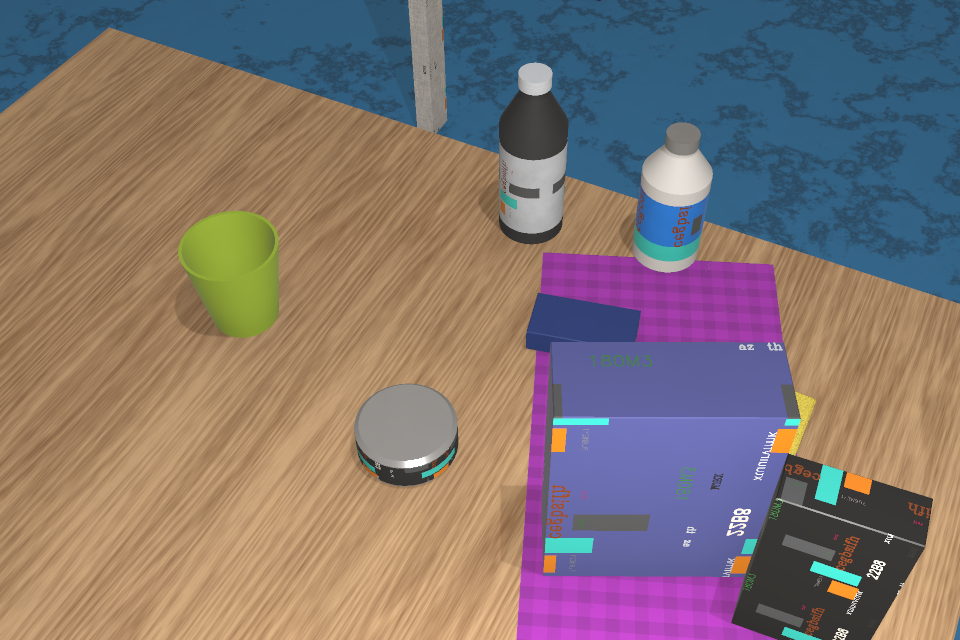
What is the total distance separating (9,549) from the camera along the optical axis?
2.822ft

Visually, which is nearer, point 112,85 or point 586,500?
point 586,500

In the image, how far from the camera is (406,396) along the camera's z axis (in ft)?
2.987

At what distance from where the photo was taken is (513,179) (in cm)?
102.0

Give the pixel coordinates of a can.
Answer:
(406, 434)

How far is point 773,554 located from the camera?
0.724m

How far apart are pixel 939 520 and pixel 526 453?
0.333 metres

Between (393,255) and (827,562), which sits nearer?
(827,562)

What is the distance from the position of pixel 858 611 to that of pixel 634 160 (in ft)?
6.183

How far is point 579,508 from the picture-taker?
0.763 m

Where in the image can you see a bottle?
(672, 202)

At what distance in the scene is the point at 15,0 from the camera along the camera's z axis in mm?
2999

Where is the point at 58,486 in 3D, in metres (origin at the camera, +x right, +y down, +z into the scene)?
(-0.347, 0.137, 0.898)

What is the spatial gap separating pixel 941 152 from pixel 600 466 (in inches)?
83.47

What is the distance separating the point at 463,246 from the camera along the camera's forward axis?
3.527 ft

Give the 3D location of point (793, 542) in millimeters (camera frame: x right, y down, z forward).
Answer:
(203, 144, 706)

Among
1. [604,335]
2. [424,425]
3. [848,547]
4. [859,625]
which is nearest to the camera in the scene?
[848,547]

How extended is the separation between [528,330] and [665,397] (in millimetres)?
290

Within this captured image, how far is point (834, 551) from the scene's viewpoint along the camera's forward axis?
2.281 feet
